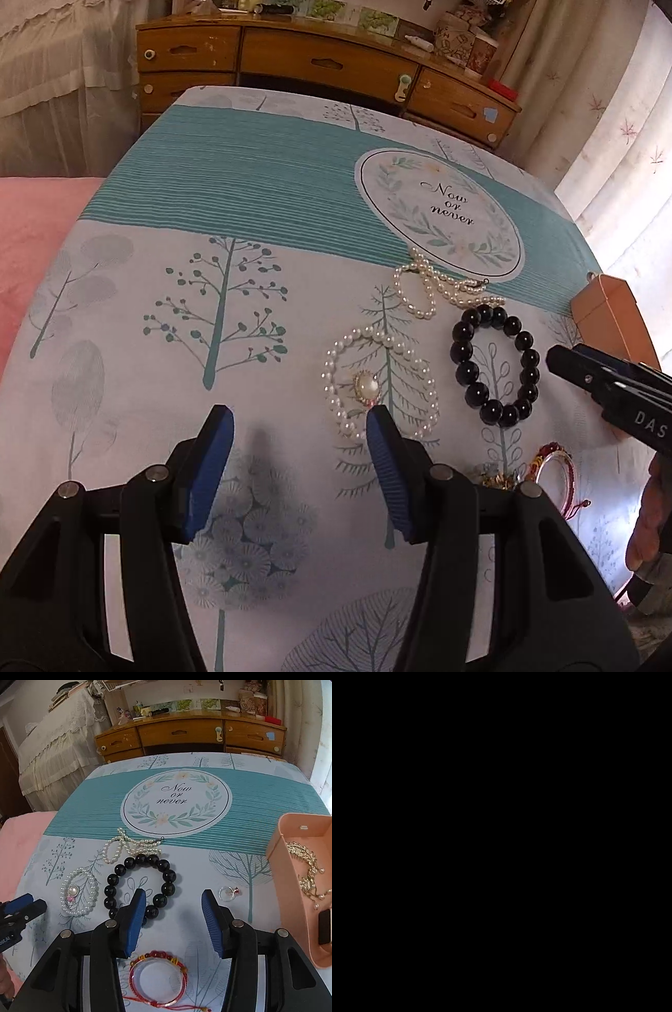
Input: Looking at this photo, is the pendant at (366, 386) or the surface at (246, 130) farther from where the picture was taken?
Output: surface at (246, 130)
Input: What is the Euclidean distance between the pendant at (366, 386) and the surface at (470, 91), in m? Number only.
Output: 0.968
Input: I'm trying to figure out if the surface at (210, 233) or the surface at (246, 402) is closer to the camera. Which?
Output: surface at (246, 402)
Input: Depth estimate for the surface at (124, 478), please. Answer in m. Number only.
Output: 0.118
